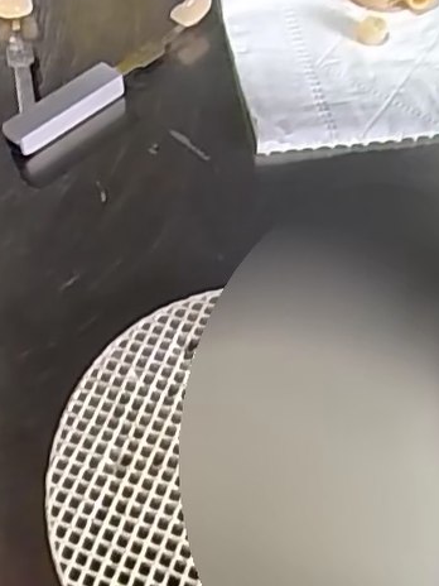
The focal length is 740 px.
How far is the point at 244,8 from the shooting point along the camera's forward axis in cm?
20.5

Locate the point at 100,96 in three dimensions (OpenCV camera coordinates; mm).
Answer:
(-30, -50, 184)

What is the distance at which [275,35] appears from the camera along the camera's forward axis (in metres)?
0.199

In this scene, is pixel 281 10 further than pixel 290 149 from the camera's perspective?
Yes

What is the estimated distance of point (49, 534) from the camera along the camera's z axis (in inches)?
4.92

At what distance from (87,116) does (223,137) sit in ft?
0.116

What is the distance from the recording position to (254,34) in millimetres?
200

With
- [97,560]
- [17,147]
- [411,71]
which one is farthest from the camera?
[411,71]

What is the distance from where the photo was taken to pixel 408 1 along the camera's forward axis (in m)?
0.204

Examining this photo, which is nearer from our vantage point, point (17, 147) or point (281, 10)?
point (17, 147)

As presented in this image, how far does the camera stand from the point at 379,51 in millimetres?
200

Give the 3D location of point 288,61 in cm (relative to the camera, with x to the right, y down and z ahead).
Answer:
(1.8, -6.1, 19.4)

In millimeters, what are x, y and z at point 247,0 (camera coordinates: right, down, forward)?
(8, -82, 206)

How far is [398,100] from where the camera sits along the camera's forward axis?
19.0 centimetres

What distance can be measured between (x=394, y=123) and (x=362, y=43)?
30mm

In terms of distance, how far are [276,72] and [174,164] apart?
0.038m

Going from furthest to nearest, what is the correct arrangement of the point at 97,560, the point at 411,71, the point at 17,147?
the point at 411,71
the point at 17,147
the point at 97,560

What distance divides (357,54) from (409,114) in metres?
0.024

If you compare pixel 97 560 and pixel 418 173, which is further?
pixel 418 173

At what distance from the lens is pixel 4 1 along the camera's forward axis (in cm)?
19.7

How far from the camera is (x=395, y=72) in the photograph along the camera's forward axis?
0.641 feet

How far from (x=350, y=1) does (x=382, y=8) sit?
0.010 metres
